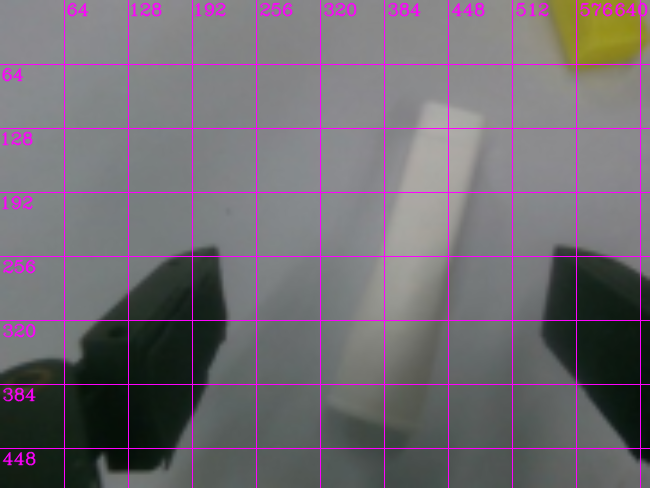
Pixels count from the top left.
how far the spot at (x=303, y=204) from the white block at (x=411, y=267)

Roughly 0.045 metres.

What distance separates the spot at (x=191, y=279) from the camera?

Roughly 0.083 metres.

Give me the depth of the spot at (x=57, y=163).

Roughly 0.153 metres.

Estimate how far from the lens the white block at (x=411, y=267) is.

Roughly 0.116 metres.

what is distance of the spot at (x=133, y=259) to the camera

Roughly 0.144 metres.

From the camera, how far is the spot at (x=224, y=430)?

Roughly 0.131 metres.

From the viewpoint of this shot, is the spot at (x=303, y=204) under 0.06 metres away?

No.

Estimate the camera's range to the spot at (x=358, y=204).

Roughly 0.143 metres.

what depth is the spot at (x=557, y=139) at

Roughly 0.144 metres.

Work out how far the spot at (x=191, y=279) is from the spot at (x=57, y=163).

Roughly 0.102 metres.

